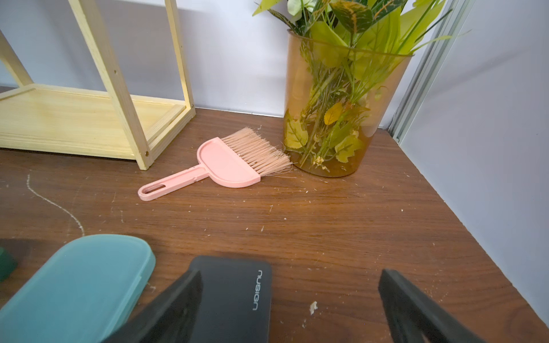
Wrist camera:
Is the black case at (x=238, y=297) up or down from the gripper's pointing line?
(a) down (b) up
(a) down

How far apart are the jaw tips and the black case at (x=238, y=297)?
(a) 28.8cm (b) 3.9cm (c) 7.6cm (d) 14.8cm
(c) 7.6cm

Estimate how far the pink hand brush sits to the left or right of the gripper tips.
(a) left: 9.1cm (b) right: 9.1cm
(a) left: 9.1cm

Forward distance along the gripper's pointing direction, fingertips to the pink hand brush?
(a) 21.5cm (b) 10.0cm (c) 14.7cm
(a) 21.5cm

